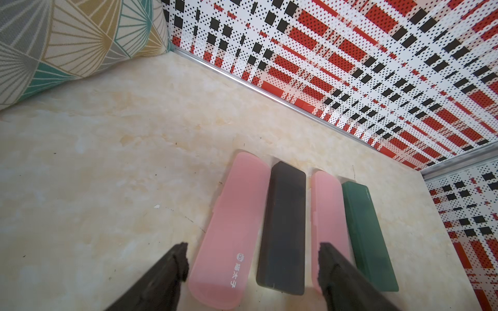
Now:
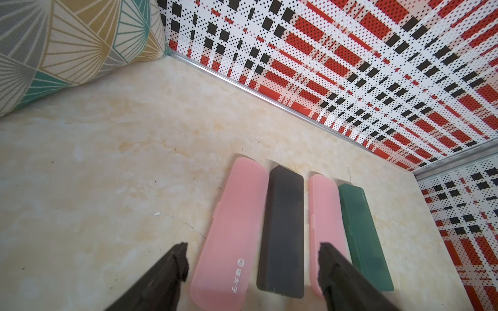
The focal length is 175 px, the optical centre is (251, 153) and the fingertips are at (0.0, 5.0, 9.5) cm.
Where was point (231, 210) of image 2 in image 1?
[231, 205]
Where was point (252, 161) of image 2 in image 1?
[254, 156]
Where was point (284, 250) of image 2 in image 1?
[285, 246]
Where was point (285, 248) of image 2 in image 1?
[286, 245]
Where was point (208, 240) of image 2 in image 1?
[207, 234]
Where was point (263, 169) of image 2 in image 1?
[264, 165]
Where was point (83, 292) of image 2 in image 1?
[82, 281]
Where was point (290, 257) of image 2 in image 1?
[290, 254]
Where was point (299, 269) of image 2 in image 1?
[300, 266]
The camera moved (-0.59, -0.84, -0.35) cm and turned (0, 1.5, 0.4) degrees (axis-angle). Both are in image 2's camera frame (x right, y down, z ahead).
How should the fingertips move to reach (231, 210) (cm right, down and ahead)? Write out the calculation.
Same point in image 1: (231, 205)
Lens distortion: small
With the camera's turn undone = (231, 205) rotated by (0, -1.5, -0.4) degrees = (227, 205)
Disparity in y = 205 - 210 = -5 px, too small to triangulate
Estimated depth ≈ 28.5 cm
Right of the camera ≈ -3.2 cm
Down from the camera ≈ 8.7 cm
Offset = (right, down, depth) - fingertips = (-3.2, 8.7, 28.5) - (0.0, 5.0, 9.5) = (-3.2, 3.7, 19.0) cm
Would closing now pinch that exact spot? no
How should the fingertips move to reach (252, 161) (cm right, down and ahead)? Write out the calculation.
Same point in image 1: (254, 156)
Lens distortion: small
With the camera's turn undone = (254, 156) rotated by (0, -1.5, -0.4) degrees = (249, 156)
Disparity in y = 156 - 161 = -5 px, too small to triangulate
Estimated depth ≈ 34.1 cm
Right of the camera ≈ 0.3 cm
Down from the camera ≈ 1.4 cm
Offset = (right, down, depth) - fingertips = (0.3, 1.4, 34.1) - (0.0, 5.0, 9.5) = (0.3, -3.6, 24.6) cm
Would closing now pinch that exact spot? no
